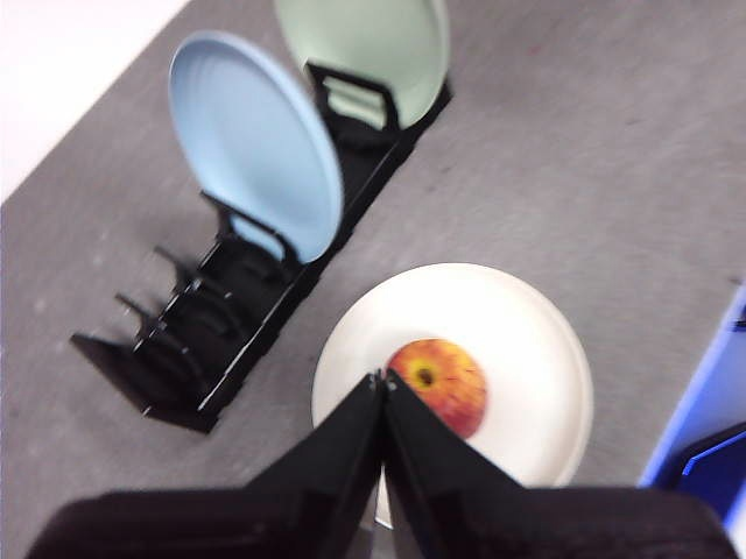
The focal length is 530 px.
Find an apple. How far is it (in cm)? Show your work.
Position in the image: (436, 367)
Edges: (409, 344), (483, 414)
Apparent size = √((483 − 409)² + (414 − 344)²) = 102 px
Actual size ≈ 7.0 cm
Depth = focal length × actual size / apparent size = 530 × 7.0 / 102 = 36.4 cm
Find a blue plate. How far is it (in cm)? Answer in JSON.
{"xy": [252, 134], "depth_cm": 47.2}
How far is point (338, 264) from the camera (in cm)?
50.7
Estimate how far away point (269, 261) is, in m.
0.50
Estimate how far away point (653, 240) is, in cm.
42.3
